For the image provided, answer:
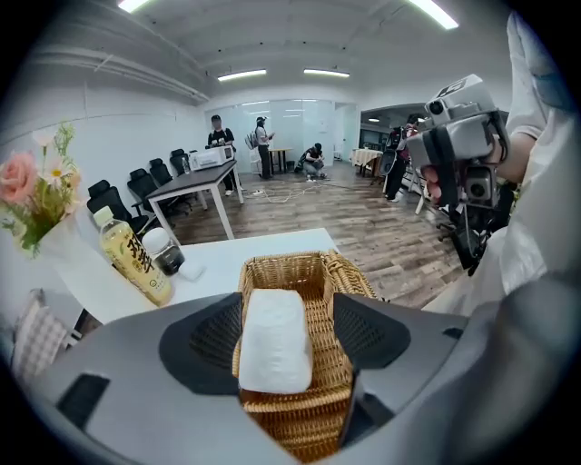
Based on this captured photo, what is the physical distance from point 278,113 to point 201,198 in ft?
11.916

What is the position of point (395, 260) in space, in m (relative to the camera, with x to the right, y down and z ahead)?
(1.094, 0.318, 1.217)

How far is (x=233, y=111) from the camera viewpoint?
335.1cm

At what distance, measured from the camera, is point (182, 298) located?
222 mm

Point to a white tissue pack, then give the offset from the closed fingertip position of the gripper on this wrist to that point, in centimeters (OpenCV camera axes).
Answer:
[274, 341], offset (-2.2, 4.5, -1.0)

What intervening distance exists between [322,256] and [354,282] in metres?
0.064

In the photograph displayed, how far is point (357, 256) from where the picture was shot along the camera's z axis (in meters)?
1.299

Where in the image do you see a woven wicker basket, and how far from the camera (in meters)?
(309, 271), 0.229 meters

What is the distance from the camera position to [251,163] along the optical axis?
14.305 ft

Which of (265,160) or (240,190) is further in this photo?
(265,160)

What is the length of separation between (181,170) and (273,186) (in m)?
2.281

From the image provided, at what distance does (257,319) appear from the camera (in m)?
0.114

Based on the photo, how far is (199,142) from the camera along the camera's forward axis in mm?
3329

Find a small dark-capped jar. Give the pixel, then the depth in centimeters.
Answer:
[166,252], 25.3 centimeters

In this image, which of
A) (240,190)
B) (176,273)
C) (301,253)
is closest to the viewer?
(301,253)

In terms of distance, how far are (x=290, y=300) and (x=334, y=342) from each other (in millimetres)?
118

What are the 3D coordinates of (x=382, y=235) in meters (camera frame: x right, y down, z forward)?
(1.152, 0.072, 1.535)

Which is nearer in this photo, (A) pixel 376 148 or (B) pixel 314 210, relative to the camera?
(B) pixel 314 210

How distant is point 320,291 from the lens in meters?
0.236

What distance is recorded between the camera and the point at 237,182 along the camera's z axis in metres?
2.165

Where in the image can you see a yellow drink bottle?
(136, 259)
